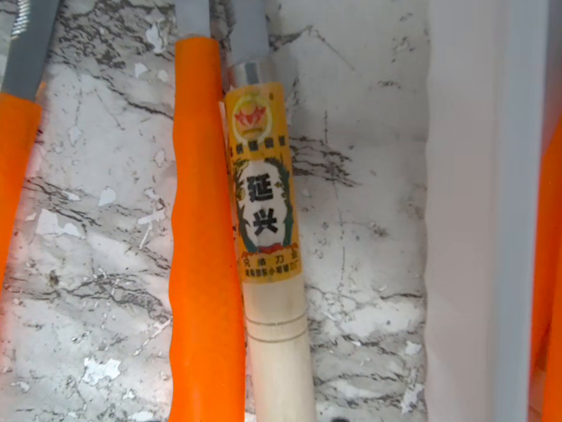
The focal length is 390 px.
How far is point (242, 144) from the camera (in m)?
0.132
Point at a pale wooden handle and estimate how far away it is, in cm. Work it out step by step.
Pixel: (276, 326)
Endpoints: (251, 369), (311, 363)
Apparent size = sqrt((311 - 251)^2 + (369 - 363)^2) = 60 px
Real size ≈ 2.3 cm
Depth = focal length * real size / apparent size = 390 * 2.3 / 60 = 14.9 cm
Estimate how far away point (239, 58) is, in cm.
14.1
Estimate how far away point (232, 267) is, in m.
0.140
